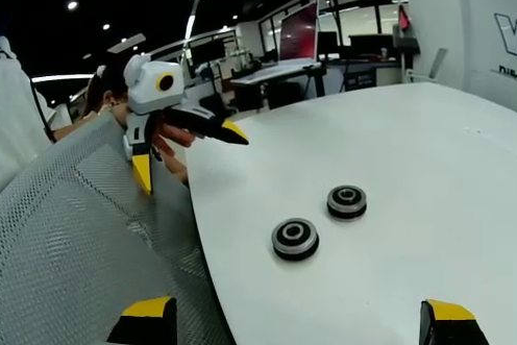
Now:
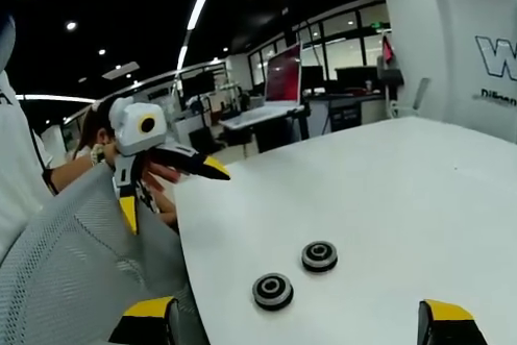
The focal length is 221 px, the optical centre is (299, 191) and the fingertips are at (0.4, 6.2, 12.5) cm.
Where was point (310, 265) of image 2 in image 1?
[336, 210]
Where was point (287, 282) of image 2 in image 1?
[312, 228]
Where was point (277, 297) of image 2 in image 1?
[301, 245]
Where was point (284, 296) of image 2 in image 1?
[309, 244]
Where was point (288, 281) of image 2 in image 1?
[313, 227]
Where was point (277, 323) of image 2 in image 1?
[300, 275]
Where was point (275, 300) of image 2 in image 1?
[298, 248]
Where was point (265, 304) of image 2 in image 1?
[285, 253]
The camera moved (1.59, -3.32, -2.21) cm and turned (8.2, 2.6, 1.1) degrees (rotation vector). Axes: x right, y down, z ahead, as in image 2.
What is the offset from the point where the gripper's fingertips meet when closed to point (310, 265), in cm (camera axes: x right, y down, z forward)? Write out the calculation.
Match in image 1: (336, 210)
Lens distortion: too large to triangulate
Estimated depth ≈ 24.7 cm
Right of the camera ≈ 1.3 cm
Down from the camera ≈ 8.5 cm
From the fingertips = (right, down, depth) − fingertips = (1.3, 8.5, 24.7) − (0.4, 6.2, 12.5) = (0.9, 2.3, 12.2) cm
Between the fingers? no
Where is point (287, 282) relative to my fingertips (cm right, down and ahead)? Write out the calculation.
Match in image 1: (312, 228)
Lens distortion: too large to triangulate
Estimated depth ≈ 22.1 cm
Right of the camera ≈ -1.3 cm
Down from the camera ≈ 9.7 cm
From the fingertips = (right, down, depth) − fingertips = (-1.3, 9.7, 22.1) − (0.4, 6.2, 12.5) = (-1.7, 3.5, 9.6) cm
Between the fingers? no
